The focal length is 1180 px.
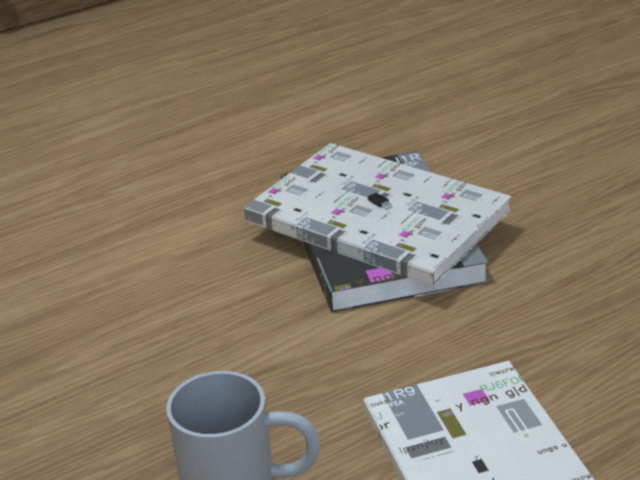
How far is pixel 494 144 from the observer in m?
1.296

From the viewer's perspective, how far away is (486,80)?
56.22 inches

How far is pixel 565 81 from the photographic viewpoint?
1.413 m

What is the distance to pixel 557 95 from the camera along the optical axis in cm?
138.4

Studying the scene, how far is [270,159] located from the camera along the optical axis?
1299 millimetres

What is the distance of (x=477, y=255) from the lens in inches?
42.52

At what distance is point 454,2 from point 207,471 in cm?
98.5

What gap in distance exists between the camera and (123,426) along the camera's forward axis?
37.42 inches

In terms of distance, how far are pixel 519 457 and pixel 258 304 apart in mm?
304

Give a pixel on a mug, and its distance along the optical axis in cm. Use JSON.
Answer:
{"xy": [238, 447], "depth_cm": 81.7}

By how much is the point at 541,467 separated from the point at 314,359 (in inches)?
8.97

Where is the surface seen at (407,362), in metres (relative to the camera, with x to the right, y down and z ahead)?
(0.074, 0.104, 0.996)

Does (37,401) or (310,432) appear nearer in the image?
(310,432)

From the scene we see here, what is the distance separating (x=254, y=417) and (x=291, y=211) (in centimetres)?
34.9

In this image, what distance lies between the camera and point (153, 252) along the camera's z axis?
1.159 metres

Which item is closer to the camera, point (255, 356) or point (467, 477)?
point (467, 477)

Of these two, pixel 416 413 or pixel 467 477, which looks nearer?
pixel 467 477

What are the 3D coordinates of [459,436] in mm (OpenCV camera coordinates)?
(107, 150, 900)
